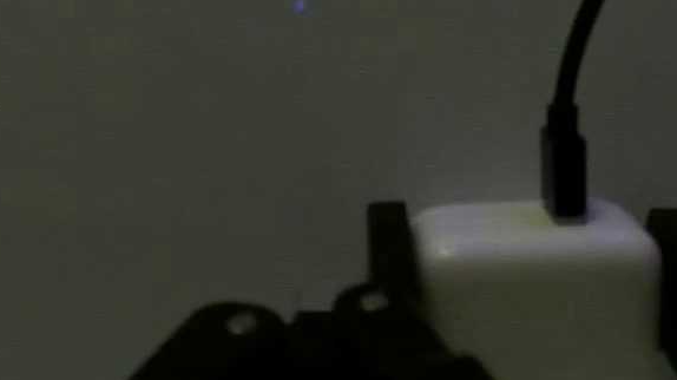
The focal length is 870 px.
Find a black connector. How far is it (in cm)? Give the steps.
Location: (564, 149)
Edge pixels: (563, 105), (563, 218)
Apparent span = 218 - 105 = 113 px
Physical span ~ 2.1 cm
Depth = focal length * physical span / apparent span = 870 * 2.1 / 113 = 16.2 cm
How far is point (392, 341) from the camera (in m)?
0.114
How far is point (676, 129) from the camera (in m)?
0.176
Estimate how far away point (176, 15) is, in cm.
17.4
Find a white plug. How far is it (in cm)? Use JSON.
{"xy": [544, 287], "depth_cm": 15.2}
